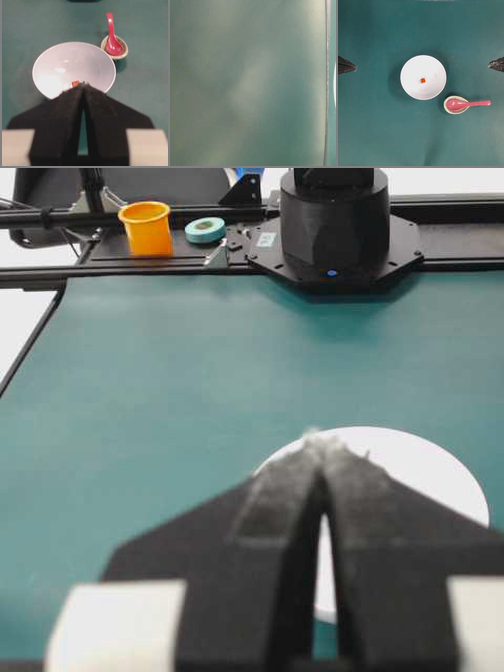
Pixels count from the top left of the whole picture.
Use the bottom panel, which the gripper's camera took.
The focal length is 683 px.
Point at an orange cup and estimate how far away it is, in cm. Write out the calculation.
Location: (147, 227)
Endpoints: (124, 231), (170, 228)
Span in pixels = √((170 − 124)² + (231 − 228)²) = 46 px
Real span ≈ 5.4 cm
Depth = focal length × real span / span in pixels = 683 × 5.4 / 46 = 80.2 cm
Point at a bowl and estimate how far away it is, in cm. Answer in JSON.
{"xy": [440, 472], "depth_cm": 45.9}
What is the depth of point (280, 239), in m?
0.83
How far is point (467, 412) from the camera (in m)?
0.60
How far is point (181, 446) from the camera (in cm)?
57.0
